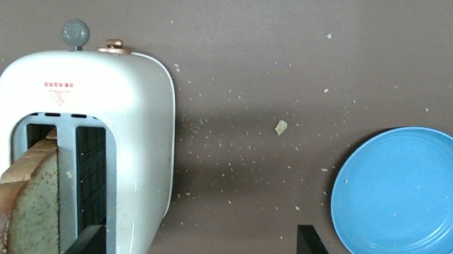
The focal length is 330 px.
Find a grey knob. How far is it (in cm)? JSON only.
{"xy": [75, 31], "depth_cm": 27.2}
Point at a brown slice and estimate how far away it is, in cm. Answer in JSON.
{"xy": [18, 212], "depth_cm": 21.6}
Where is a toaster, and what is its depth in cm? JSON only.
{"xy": [107, 98], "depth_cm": 26.0}
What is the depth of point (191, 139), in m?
0.431
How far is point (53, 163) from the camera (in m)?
0.266
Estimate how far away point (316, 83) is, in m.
0.419
